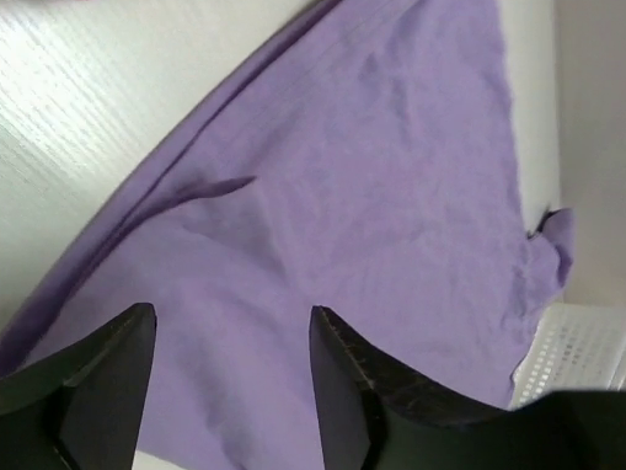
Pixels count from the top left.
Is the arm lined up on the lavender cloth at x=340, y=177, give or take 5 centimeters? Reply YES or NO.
NO
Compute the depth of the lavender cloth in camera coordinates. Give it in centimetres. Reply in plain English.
Depth: 26.1 centimeters.
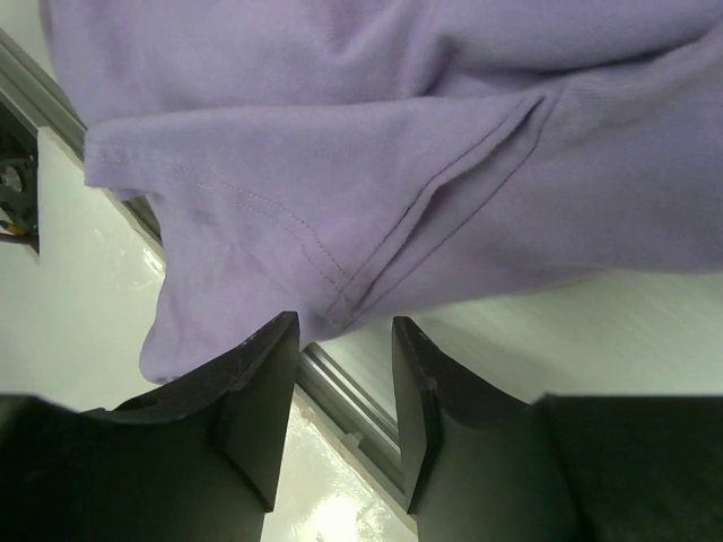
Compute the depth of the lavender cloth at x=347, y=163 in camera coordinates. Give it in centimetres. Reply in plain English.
Depth: 13.7 centimeters.
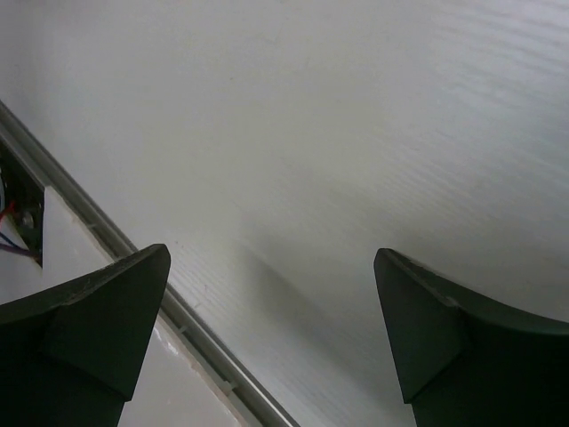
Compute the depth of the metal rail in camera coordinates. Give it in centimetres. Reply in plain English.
Depth: 39.2 centimeters.
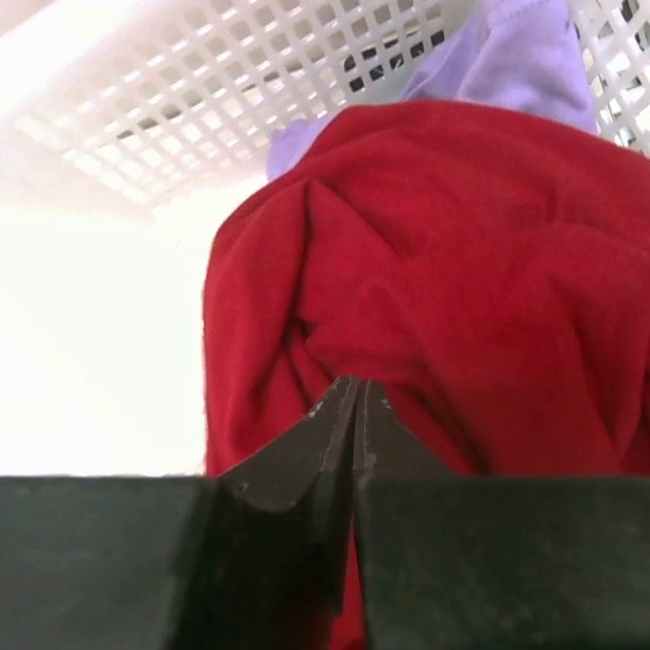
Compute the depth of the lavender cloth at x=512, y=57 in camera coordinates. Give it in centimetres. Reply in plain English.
Depth: 21.4 centimeters.
